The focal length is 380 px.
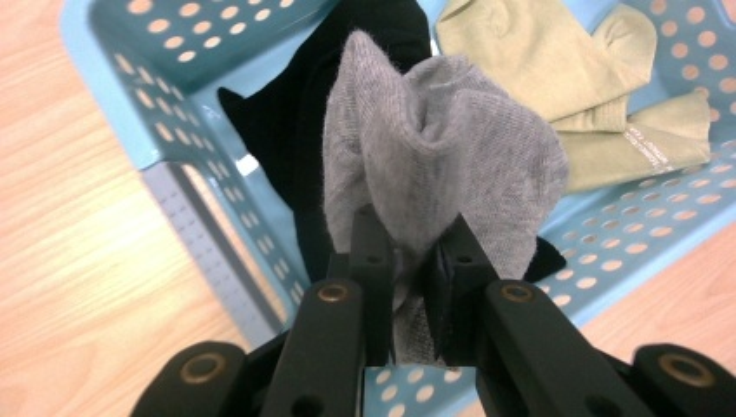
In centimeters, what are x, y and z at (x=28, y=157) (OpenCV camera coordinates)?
(-18.5, -2.8, 20.4)

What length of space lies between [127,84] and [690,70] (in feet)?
0.999

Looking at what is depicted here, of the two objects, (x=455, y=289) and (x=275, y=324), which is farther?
(x=275, y=324)

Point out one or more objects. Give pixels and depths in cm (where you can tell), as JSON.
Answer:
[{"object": "black sock", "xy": [287, 131], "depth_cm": 19.9}, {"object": "grey sock", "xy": [443, 146]}]

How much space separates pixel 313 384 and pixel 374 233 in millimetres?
45

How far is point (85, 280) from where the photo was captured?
0.210 m

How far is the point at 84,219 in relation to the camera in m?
0.208

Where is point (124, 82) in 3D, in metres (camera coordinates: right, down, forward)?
(-0.089, -0.046, 0.137)

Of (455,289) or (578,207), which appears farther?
(578,207)

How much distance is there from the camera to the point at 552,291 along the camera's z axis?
7.13 inches

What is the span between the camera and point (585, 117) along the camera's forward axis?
0.230m

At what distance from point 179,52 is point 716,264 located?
1.201 ft

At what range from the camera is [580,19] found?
0.785 feet

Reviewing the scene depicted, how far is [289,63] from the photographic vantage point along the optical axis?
19.9cm

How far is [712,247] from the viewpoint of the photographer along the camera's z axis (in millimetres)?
263

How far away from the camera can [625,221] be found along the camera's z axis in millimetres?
202

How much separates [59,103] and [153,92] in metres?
0.089
